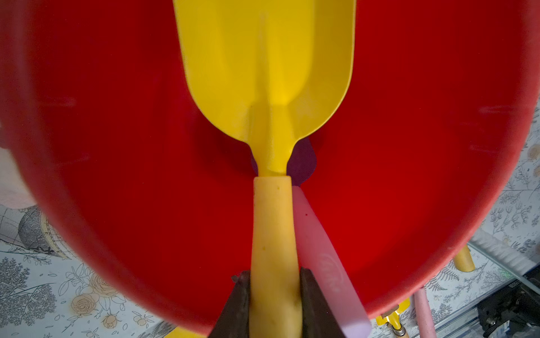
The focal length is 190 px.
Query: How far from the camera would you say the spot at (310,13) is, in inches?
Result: 3.2 in.
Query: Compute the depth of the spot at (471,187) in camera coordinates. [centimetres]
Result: 11.6 cm.
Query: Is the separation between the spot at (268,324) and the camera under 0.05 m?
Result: No.
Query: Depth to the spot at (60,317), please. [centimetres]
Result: 24.9 cm.
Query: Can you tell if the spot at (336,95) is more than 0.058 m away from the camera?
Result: Yes.
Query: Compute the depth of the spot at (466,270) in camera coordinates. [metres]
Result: 0.331 m.
